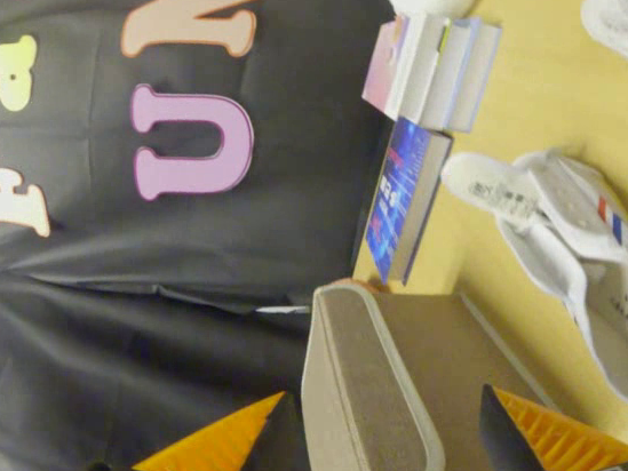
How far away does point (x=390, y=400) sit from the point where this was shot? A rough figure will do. 224 millimetres
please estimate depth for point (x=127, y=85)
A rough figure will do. 770 millimetres
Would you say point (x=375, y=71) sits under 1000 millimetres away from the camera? yes
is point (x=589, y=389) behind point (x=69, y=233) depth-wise no
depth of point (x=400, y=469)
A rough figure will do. 168 millimetres
